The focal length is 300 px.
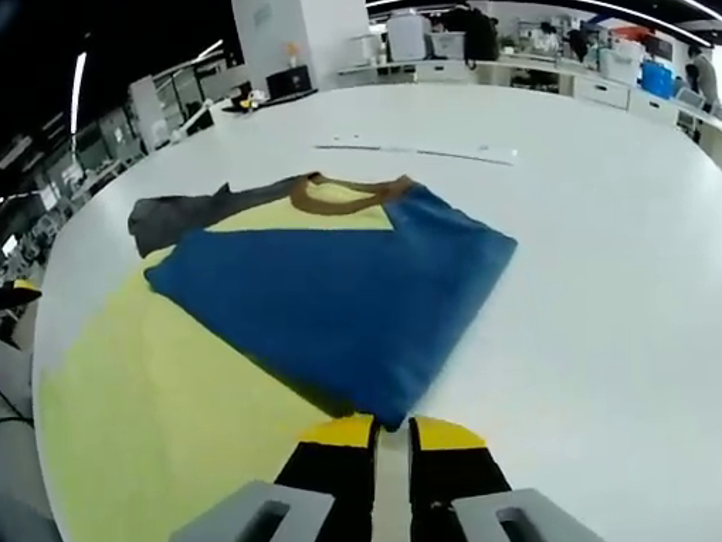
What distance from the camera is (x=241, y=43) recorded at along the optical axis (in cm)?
240.9

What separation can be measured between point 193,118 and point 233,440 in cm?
148.8

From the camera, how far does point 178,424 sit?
0.453 ft

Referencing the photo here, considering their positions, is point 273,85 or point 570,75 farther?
point 273,85

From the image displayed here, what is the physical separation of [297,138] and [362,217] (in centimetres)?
36.9

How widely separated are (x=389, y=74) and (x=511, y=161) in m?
2.684

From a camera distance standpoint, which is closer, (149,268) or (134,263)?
(149,268)

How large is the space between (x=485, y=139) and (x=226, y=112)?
1.226 m

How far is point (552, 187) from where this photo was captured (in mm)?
242

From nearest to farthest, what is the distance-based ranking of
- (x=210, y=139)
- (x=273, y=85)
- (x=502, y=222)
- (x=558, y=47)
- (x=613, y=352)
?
1. (x=613, y=352)
2. (x=502, y=222)
3. (x=210, y=139)
4. (x=273, y=85)
5. (x=558, y=47)

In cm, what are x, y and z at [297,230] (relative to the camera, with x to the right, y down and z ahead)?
(-5.5, -3.5, 25.4)

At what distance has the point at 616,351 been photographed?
115 mm

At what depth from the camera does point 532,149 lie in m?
0.316

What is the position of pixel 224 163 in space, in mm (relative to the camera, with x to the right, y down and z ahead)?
(-270, -208, 520)

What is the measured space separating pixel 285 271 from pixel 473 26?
2291 millimetres

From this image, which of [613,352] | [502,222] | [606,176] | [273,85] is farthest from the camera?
[273,85]

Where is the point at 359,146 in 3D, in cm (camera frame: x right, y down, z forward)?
(-0.4, -17.7, 40.5)

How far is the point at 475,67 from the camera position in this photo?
5.465ft

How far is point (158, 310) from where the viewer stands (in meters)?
0.221

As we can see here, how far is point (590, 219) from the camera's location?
198mm

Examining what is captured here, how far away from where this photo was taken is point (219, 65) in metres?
4.408

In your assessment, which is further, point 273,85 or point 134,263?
point 273,85

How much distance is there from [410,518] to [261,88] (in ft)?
11.557
